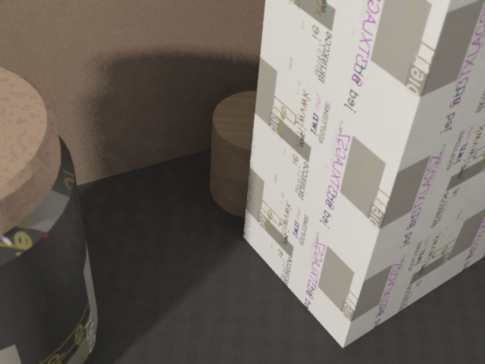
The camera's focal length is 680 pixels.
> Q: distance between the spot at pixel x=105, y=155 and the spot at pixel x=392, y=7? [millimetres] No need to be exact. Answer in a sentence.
A straight line from the spot at pixel x=105, y=155 to the spot at pixel x=392, y=7 would be 172 millimeters long.
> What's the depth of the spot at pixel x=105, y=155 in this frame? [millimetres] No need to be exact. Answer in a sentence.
From the viewpoint of this photo, the spot at pixel x=105, y=155 is 307 millimeters away.
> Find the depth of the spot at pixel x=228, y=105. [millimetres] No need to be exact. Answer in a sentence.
The spot at pixel x=228, y=105 lies at roughly 292 millimeters from the camera.
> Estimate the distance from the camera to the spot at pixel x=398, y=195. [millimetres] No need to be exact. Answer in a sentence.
The range from the camera to the spot at pixel x=398, y=195 is 203 millimeters.
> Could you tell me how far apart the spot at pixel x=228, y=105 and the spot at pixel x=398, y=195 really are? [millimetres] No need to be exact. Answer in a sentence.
A straight line from the spot at pixel x=228, y=105 to the spot at pixel x=398, y=195 would be 110 millimeters long.
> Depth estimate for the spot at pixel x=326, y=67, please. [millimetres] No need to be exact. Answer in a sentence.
The scene depth at the spot at pixel x=326, y=67 is 201 millimeters.
